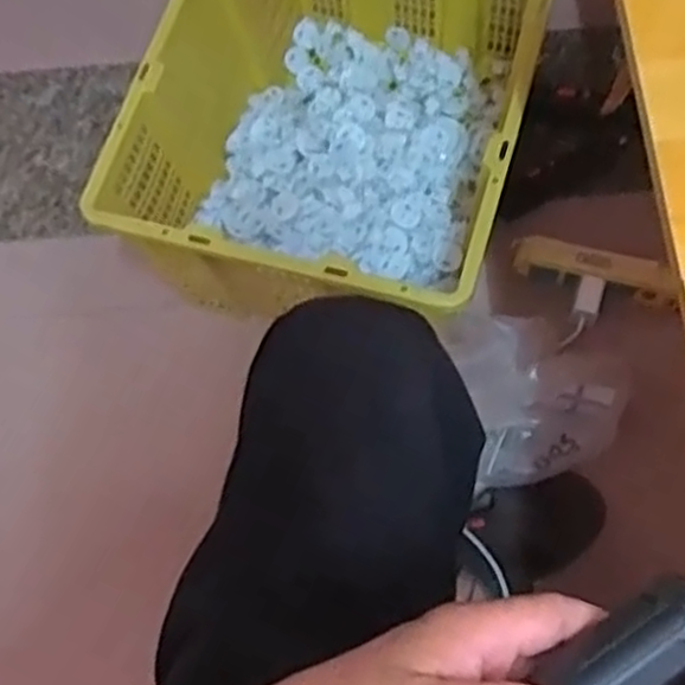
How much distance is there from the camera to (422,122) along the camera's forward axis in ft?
3.259

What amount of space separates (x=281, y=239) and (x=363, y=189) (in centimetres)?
10.6

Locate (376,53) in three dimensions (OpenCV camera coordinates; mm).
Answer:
(44, -359, 1081)

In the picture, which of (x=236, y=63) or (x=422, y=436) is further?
(x=236, y=63)

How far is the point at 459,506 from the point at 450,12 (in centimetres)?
72.7

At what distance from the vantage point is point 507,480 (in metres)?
0.780

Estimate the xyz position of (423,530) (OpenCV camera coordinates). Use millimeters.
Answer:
(47, 109, 485)

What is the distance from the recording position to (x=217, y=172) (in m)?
0.957

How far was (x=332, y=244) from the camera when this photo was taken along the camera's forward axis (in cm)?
89.9

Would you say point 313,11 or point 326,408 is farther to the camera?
point 313,11

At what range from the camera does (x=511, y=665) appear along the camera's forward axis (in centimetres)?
33.0

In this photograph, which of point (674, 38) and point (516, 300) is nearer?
point (674, 38)

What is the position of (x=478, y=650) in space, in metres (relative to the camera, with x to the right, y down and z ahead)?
(0.052, 0.117, 0.316)

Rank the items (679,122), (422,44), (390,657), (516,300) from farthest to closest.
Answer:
(422,44)
(516,300)
(679,122)
(390,657)

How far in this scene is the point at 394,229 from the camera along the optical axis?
2.961 ft

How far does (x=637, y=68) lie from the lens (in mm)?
468

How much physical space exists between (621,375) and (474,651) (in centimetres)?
56.5

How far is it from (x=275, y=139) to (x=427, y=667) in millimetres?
759

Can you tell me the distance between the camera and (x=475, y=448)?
51.5cm

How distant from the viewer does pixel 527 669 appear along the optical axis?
0.338m

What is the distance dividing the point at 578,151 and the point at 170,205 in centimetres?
46.7

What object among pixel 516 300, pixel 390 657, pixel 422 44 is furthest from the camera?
pixel 422 44

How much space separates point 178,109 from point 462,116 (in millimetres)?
346
